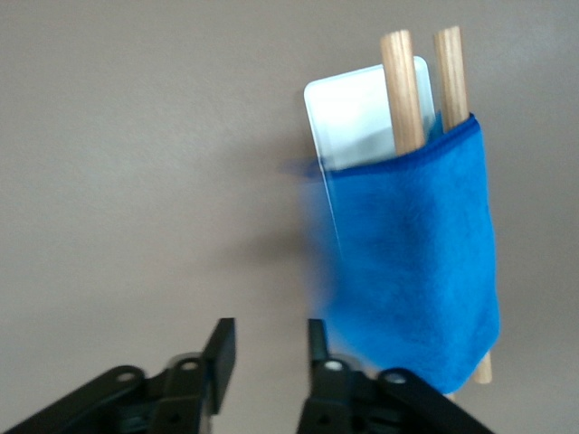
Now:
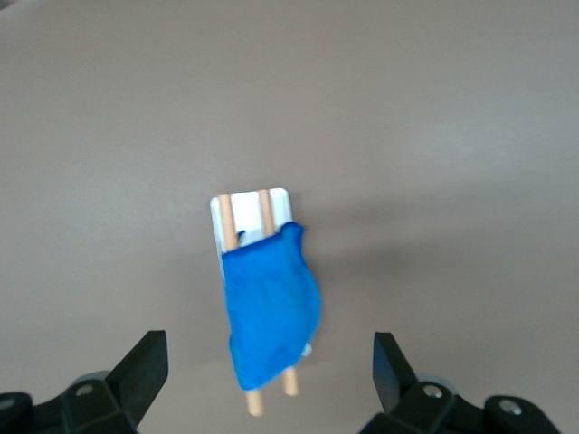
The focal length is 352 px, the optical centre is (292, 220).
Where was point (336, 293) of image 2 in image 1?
[496, 220]
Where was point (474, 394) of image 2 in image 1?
out of view
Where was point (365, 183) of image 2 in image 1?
[546, 40]
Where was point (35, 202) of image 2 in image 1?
[22, 123]
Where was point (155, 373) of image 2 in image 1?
on the gripper
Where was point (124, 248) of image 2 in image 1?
[173, 182]
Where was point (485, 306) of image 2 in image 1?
out of view
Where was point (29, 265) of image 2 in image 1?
[34, 222]
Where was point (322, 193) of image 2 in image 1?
[477, 65]
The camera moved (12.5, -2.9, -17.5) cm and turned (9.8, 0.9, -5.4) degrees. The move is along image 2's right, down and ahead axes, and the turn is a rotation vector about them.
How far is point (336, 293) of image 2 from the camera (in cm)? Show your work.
Same point in image 1: (496, 220)
Lens distortion: small
Without the rotation = (496, 220) rotated by (-9.8, -0.9, 5.4) degrees = (489, 300)
Shift in x = 489 − 336 = 153 px
Pixels from centre = 489 − 292 = 197 px
Depth = (focal length × move right − pixels from centre × move ahead) / shift = (352 × 12.5 − 197 × (-17.5)) / 153 = (4400 − (-3447.5)) / 153 = 7847.5 / 153 = 51.3 cm
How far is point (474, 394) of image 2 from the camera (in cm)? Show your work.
Same point in image 1: out of view, so can't triangulate
Estimated depth ≈ 52.7 cm
